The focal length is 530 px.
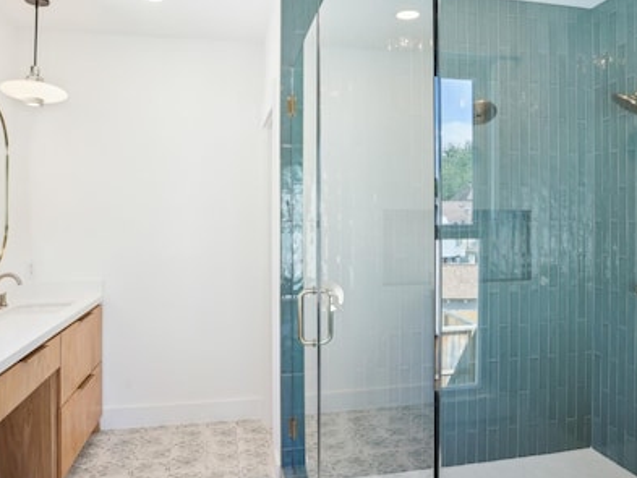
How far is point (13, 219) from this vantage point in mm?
3226

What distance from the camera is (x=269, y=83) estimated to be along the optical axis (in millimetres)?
2932

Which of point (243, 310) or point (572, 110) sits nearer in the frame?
point (572, 110)

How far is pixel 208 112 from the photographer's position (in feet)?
11.3

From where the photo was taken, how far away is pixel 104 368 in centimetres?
343

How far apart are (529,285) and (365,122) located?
120 centimetres

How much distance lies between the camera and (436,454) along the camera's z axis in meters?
1.14

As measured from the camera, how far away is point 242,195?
352cm

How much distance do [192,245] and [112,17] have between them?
4.71 ft

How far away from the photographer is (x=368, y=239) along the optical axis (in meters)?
1.53

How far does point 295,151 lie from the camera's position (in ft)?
8.27

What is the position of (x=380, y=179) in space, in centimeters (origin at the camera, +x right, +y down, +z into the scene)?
(17, -17, 144)

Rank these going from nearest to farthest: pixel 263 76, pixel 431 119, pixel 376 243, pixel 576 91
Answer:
pixel 431 119 → pixel 376 243 → pixel 576 91 → pixel 263 76

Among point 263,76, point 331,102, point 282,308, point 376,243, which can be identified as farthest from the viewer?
point 263,76

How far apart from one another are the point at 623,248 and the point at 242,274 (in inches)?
89.0

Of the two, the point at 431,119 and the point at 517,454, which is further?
the point at 517,454

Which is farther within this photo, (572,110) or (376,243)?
(572,110)

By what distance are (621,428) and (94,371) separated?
2.75m

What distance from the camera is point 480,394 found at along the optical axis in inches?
89.5

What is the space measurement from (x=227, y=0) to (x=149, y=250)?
161cm

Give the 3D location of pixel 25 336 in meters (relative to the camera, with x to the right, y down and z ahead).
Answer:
(-1.19, 0.39, 2.24)

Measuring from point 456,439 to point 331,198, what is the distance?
3.76 ft

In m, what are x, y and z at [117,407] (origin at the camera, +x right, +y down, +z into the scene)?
(-1.26, 1.05, 3.45)
